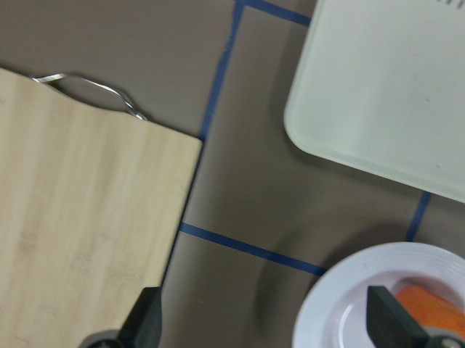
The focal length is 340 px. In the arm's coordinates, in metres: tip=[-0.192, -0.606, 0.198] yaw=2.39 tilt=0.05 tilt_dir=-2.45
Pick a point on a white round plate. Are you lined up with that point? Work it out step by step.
White round plate: at (330, 322)
Going straight down, the gripper lands at: (246, 216)
Offset right in the image ≈ 0.084 m
Offset up in the image ≈ -0.109 m
Image right, in the arm's axes = (cos(yaw), sin(yaw)) = (cos(2.39), sin(2.39)) = (-0.731, 0.683)
Image up, in the arm's axes = (-sin(yaw), cos(yaw)) = (-0.683, -0.731)
Move = offset right * image right + offset up * image up = 0.084 * (-0.731, 0.683) + (-0.109) * (-0.683, -0.731) = (0.013, 0.137) m
Goal = tip + move = (-0.192, -0.606) + (0.013, 0.137) = (-0.179, -0.469) m
Length of the move = sqrt(0.013^2 + 0.137^2) = 0.138 m
Lined up (within 0.02 m)? 0.138 >= 0.02, so no
